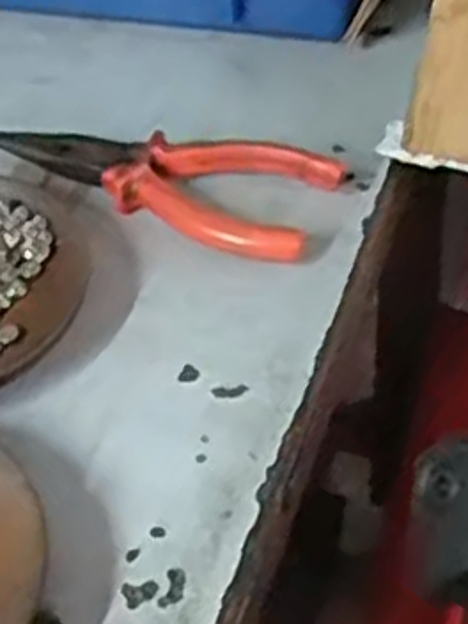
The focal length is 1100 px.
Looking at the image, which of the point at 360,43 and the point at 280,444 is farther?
the point at 360,43

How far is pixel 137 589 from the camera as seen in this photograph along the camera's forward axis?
1.037 ft

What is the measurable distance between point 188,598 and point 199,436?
5.8cm

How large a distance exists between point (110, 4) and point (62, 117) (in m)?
0.075

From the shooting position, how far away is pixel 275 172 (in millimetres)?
426

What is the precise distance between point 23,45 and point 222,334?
0.710ft

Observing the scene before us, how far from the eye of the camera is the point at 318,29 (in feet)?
1.642

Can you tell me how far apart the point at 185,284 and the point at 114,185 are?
0.055 m

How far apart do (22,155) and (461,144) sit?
175mm

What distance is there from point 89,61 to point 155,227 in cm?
12.8

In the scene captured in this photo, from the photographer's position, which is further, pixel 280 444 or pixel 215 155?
pixel 215 155

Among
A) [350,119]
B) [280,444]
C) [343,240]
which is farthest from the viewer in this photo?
[350,119]

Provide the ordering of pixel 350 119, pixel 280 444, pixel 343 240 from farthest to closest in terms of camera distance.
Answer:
pixel 350 119 → pixel 343 240 → pixel 280 444

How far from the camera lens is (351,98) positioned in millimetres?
475

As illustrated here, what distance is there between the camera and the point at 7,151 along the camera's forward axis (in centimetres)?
45.3

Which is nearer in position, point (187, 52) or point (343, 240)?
point (343, 240)

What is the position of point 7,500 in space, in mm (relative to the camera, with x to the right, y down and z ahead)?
(-67, 55, 322)

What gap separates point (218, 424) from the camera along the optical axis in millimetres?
355

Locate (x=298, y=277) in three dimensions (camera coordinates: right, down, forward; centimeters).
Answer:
(2.3, -1.3, 39.8)

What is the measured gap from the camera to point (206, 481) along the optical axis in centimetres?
34.0

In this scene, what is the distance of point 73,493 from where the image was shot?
0.342 metres

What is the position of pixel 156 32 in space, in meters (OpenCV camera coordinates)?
(-0.036, -0.132, 0.517)

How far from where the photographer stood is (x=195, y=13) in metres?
0.509
